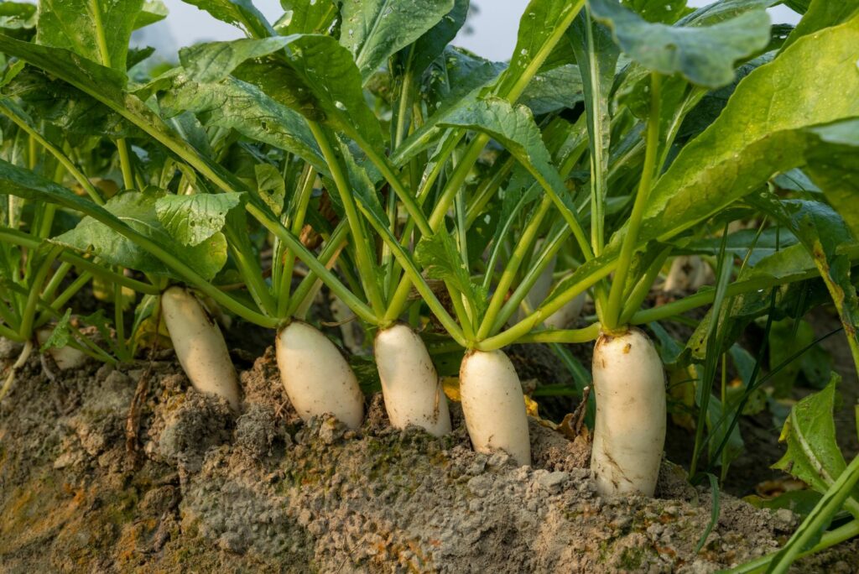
Operator: Length of the straight line joining the radish at (627, 414) and the green stalk at (636, 211)? Answer in inches. Answer in a sentence.
Robot: It's about 7.9 inches.
Operator: Length of the straight line joining the broad green leaf at (596, 106) and point (491, 446)? Answer in inches. Answer in a sentence.
Robot: It's about 13.2 inches.
Operator: Length of the straight line joining point (830, 82) and point (423, 370)? Answer in inches. Answer in a sentence.
Robot: It's about 18.2 inches.
Operator: What is the depth value of point (423, 370)? Answer in inches. Tell me briefly.
Robot: Maybe 46.1 inches.
Operator: From the viewpoint of this shot, is the broad green leaf at (596, 106) under 70 inches away? True or false?
Robot: true
Operator: depth from camera for the radish at (627, 414)
Answer in inches. Tell me briefly.
Robot: Roughly 42.9 inches from the viewpoint.
Operator: Is point (491, 446) nearer to the point the photo was taken from than point (830, 82)? True or false?
Robot: false
Operator: Compute the depth of the green stalk at (636, 211) in camera coordinates. Answer in inches. Answer in a sentence.
Robot: The green stalk at (636, 211) sits about 39.2 inches away.
